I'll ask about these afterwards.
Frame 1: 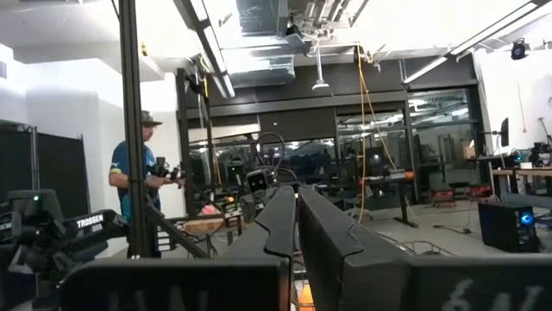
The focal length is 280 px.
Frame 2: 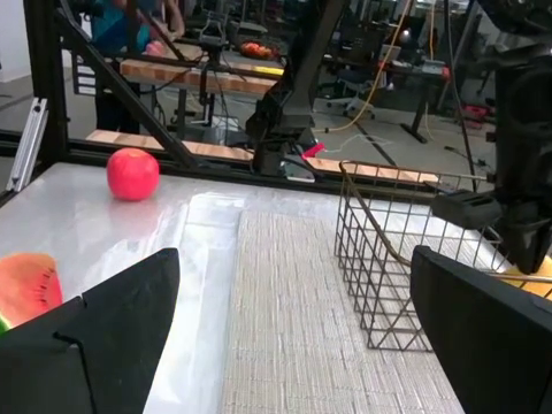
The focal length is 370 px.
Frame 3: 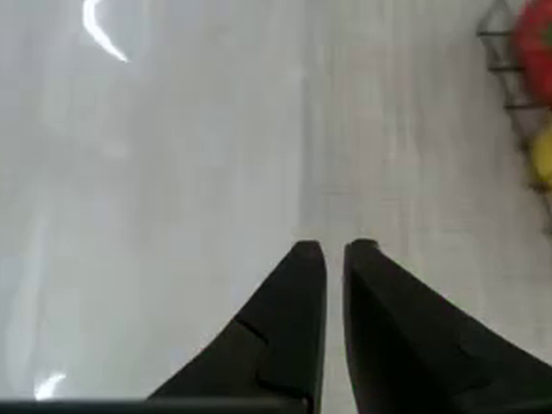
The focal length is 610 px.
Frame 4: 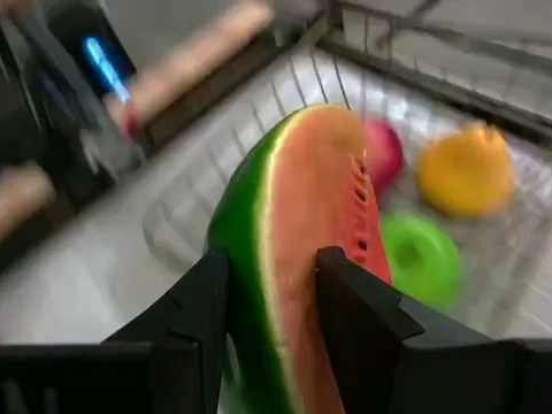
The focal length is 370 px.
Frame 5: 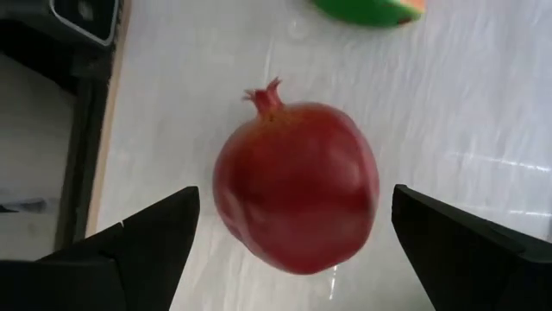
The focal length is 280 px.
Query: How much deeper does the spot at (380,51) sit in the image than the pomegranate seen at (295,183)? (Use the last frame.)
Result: That's about 0.07 metres.
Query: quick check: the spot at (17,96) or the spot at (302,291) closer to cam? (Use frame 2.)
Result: the spot at (302,291)
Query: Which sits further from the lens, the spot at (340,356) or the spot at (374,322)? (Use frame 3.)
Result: Farther: the spot at (340,356)
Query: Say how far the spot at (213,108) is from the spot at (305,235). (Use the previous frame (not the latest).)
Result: Looks like 0.44 metres.
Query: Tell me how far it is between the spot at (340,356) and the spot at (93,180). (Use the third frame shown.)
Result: Somewhere around 0.14 metres.
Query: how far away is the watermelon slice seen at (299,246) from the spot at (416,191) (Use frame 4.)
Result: Around 0.31 metres, point to point.
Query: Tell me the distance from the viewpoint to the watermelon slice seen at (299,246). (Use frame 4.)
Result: Looks like 0.10 metres.
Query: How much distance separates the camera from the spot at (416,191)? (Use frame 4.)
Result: Somewhere near 0.37 metres.
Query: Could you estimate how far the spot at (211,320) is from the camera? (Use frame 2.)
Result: About 0.37 metres from the camera.
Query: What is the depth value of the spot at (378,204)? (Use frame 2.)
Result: Roughly 0.68 metres.
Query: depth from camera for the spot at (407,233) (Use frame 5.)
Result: It's about 0.09 metres away.
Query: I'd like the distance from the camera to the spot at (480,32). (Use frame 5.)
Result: It's roughly 0.18 metres from the lens.
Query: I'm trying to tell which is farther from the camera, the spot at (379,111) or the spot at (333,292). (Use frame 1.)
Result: The spot at (379,111) is further.
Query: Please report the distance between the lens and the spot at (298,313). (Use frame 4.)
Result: About 0.09 metres.
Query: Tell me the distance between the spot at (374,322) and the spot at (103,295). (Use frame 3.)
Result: ~0.21 metres
